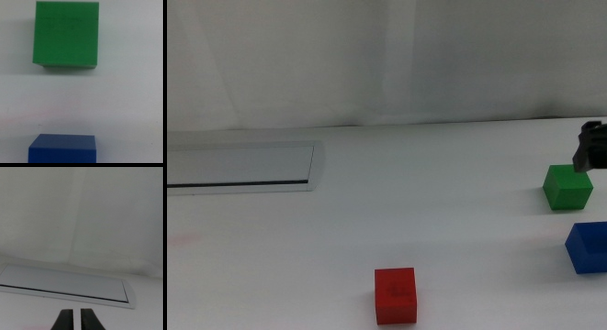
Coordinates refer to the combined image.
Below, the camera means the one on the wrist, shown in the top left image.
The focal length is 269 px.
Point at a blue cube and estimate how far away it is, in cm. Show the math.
Pixel: (62, 149)
Edges: (28, 148), (95, 148)
Size in the image = 95 − 28 = 67 px
Real size ≈ 4.8 cm
Depth = focal length × real size / size in the image = 269 × 4.8 / 67 = 19.3 cm
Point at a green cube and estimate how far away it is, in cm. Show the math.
Pixel: (67, 34)
Edges: (65, 66), (67, 1)
Size in the image = √((67 − 65)² + (66 − 1)²) = 65 px
Real size ≈ 5.0 cm
Depth = focal length × real size / size in the image = 269 × 5.0 / 65 = 20.7 cm
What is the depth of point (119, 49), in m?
0.248
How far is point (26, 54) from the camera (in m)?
0.256
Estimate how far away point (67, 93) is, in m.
0.248
